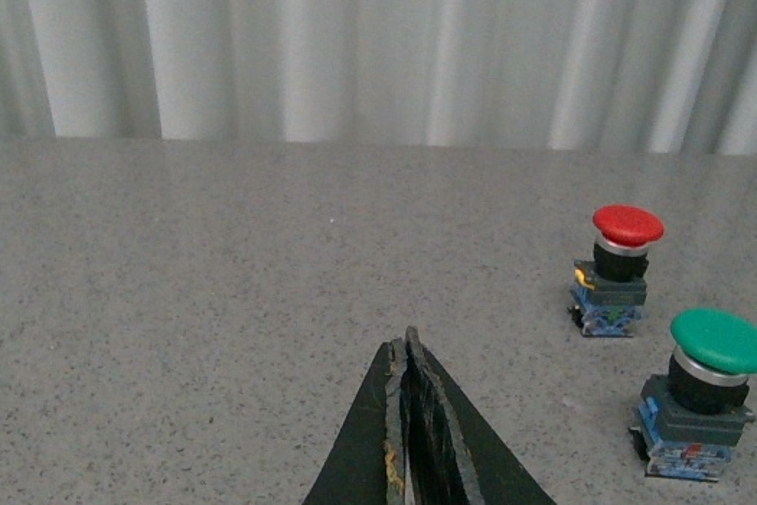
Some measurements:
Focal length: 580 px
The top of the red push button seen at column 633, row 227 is 7.7 cm above the table.
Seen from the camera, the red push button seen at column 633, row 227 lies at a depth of 32.3 cm.
